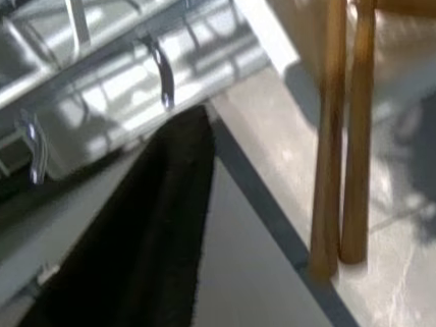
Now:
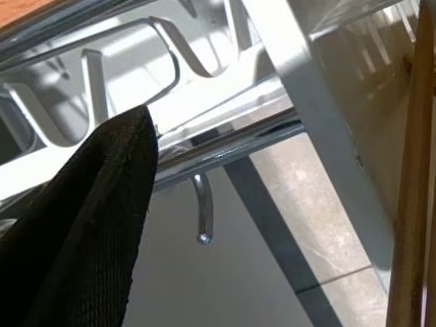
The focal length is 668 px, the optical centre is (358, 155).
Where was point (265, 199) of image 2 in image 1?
[255, 177]
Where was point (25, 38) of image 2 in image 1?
out of view
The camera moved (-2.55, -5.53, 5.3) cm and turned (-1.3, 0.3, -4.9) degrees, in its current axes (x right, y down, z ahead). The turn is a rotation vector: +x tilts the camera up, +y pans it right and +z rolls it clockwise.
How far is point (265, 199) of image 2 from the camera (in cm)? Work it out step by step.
Same point in image 1: (255, 177)
Lens distortion: small
With the camera's turn undone = (255, 177) rotated by (1.3, -0.3, 4.9) degrees = (251, 153)
Disparity in y = 153 - 199 = -46 px
Pixels from centre = 153 - 155 = -2 px
Depth = (focal length * move down - pixels from centre * move ahead) / disparity = (668 * (-5.53) - (-2) * 5.3) / (-46) = (-3694.04 - (-10.6)) / (-46) = -3683.44 / (-46) = 80.1 cm
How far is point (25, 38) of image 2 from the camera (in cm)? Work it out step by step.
Same point in image 1: out of view, so can't triangulate
Estimated depth ≈ 15.8 cm
